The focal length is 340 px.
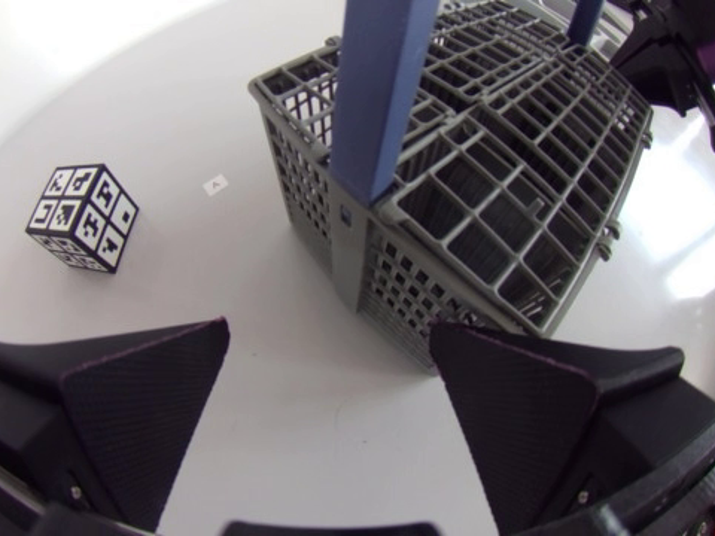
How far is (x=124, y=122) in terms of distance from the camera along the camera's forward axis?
27.7cm

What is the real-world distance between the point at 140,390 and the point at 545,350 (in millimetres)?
84

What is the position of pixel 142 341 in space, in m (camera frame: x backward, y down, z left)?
(-0.062, 0.017, 0.046)

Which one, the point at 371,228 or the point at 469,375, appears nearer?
the point at 469,375

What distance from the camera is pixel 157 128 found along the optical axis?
0.892ft

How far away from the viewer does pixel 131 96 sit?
0.298 metres

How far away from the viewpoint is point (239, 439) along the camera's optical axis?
0.567 feet

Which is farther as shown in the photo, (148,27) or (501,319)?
(148,27)

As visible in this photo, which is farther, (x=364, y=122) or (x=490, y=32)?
(x=490, y=32)

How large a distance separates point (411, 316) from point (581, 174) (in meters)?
0.093

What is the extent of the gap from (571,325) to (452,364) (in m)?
0.171

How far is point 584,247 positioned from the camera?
0.331 ft

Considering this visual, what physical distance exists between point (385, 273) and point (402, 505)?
0.469 feet

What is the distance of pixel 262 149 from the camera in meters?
0.261

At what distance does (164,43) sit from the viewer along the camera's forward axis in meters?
0.350

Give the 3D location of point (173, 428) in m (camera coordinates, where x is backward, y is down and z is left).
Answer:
(-0.069, 0.041, 0.045)

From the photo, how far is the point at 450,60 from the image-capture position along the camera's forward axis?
13.3cm
